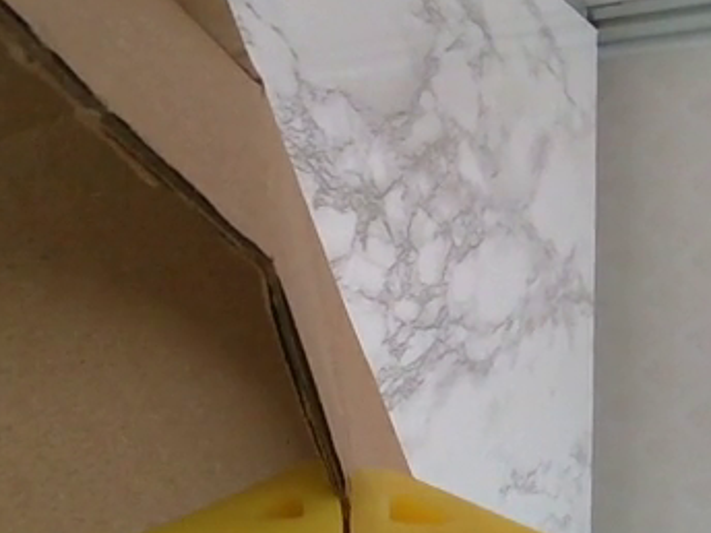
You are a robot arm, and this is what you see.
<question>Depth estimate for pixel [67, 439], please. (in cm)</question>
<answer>Estimated at 16.5 cm.</answer>
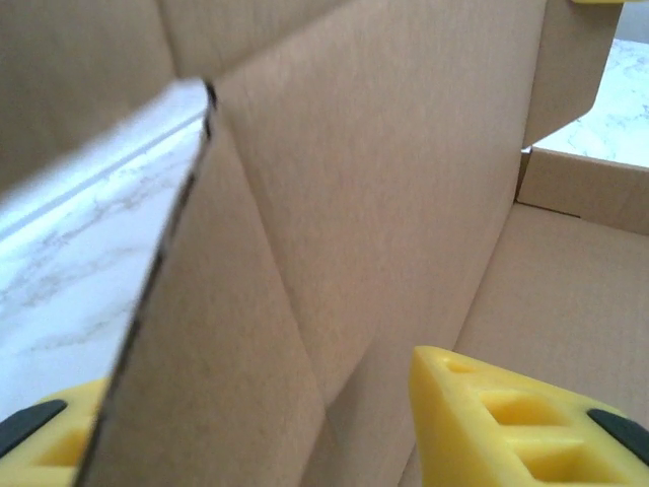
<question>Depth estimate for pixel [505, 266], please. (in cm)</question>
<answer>Estimated at 26.8 cm.</answer>
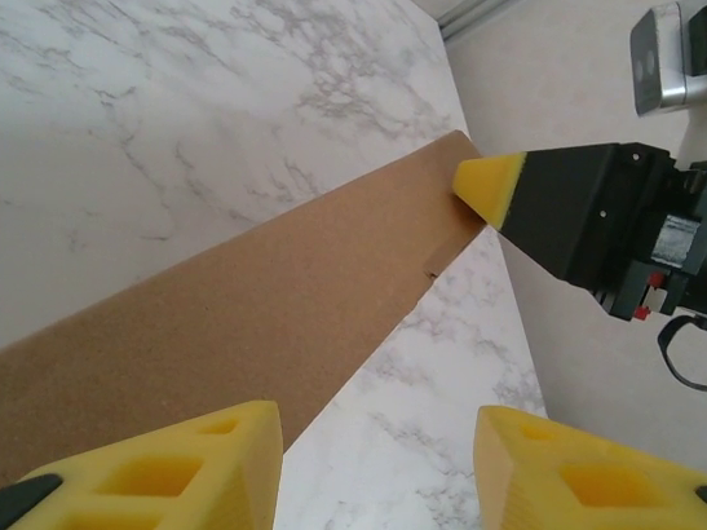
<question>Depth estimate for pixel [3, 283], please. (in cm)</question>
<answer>Estimated at 23.9 cm.</answer>
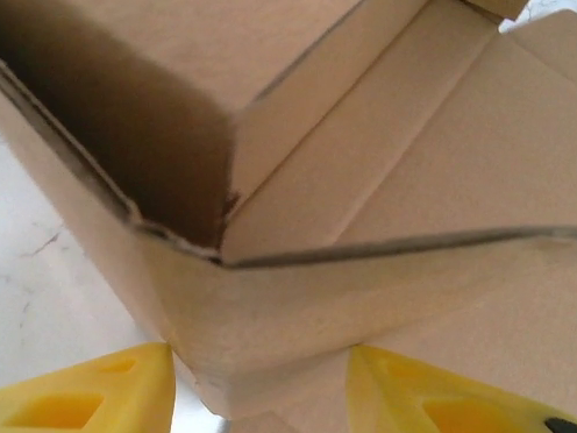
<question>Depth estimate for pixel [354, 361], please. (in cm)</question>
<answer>Estimated at 9.0 cm.</answer>
